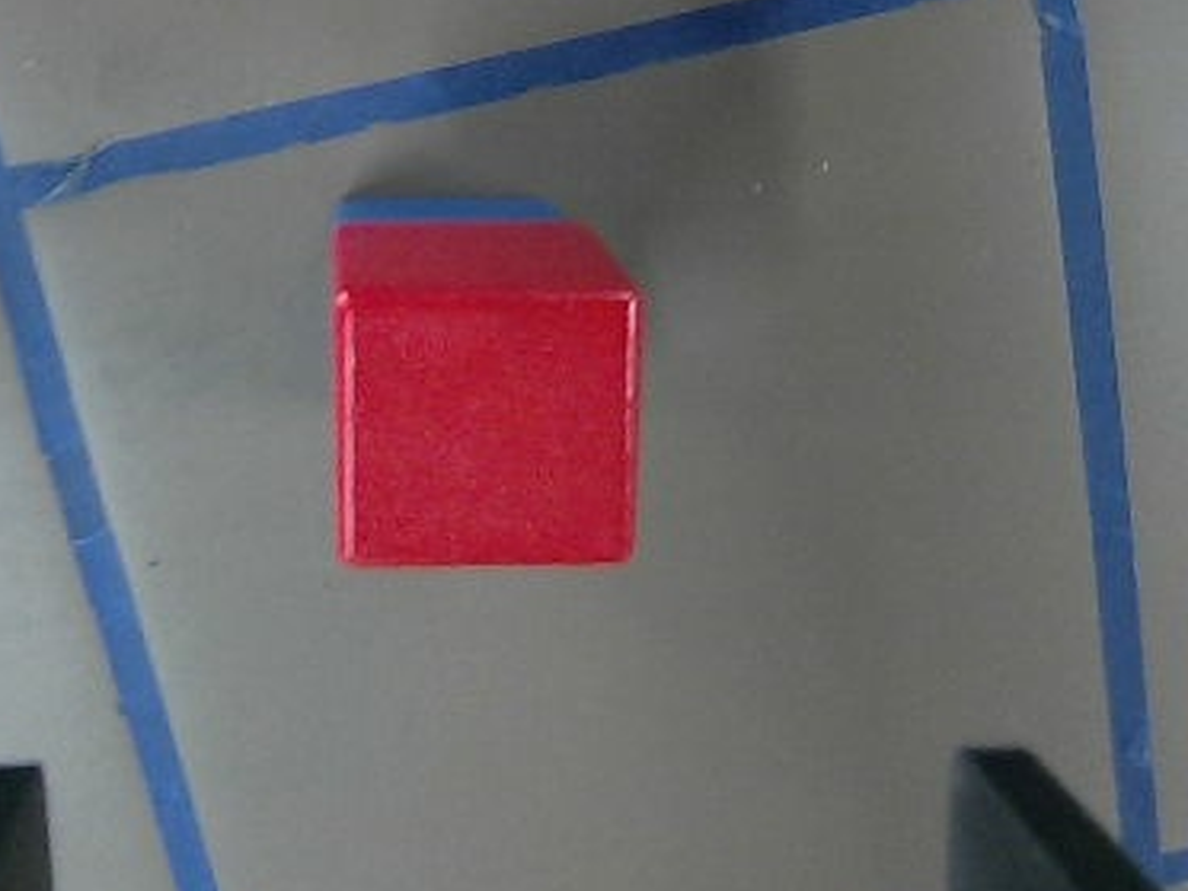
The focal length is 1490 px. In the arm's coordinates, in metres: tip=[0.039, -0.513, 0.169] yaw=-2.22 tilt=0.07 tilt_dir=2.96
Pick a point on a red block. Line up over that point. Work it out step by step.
Red block: pixel (490, 349)
Going straight down, the gripper lands at: (434, 511)
Gap right in the image ≈ 0.009 m
Gap up in the image ≈ 0.027 m
Image right, in the arm's axes = (cos(yaw), sin(yaw)) = (cos(-2.22), sin(-2.22)) = (-0.605, -0.797)
Image up, in the arm's axes = (-sin(yaw), cos(yaw)) = (0.797, -0.605)
Move = gap right × image right + gap up × image up = 0.009 × (-0.605, -0.797) + 0.027 × (0.797, -0.605) = (0.016, -0.024) m
New position = tip + move = (0.039, -0.513) + (0.016, -0.024) = (0.055, -0.537) m
Length of the move = √(0.016² + (-0.024)²) = 0.029 m
Already lined up (within 0.02 m)? 0.029 ≥ 0.02, so no
